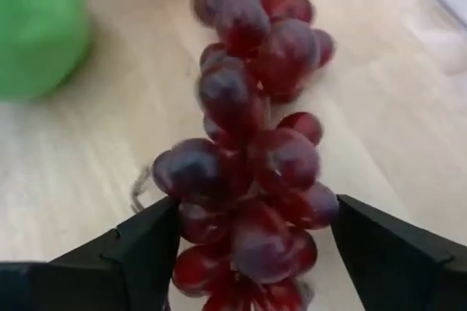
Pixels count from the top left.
1. how much do i slide the jaws over and up or down so they're lined up on the red fruit seen at x=302, y=121
A rough figure will do. Reply in plain English.
In the wrist camera view, aligning the jaws with the red fruit seen at x=302, y=121 takes a move of 2 centimetres to the right and 3 centimetres up.
2. From where this photo was taken, how far away is the red fruit seen at x=302, y=121? A rough figure will do. Reply in plain English.
The z-distance from the camera to the red fruit seen at x=302, y=121 is 11 centimetres.
